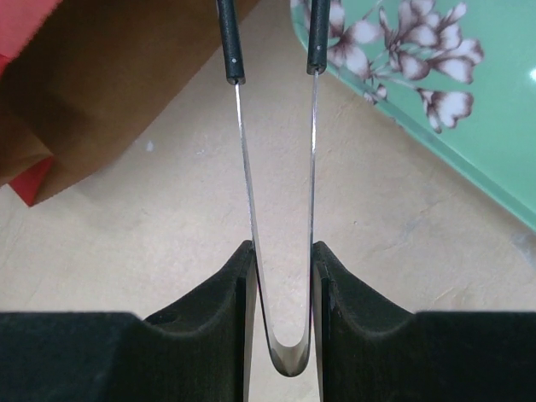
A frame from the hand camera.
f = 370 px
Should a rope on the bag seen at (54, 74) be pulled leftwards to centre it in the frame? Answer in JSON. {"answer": "no"}
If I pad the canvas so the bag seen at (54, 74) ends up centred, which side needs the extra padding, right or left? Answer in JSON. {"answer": "left"}
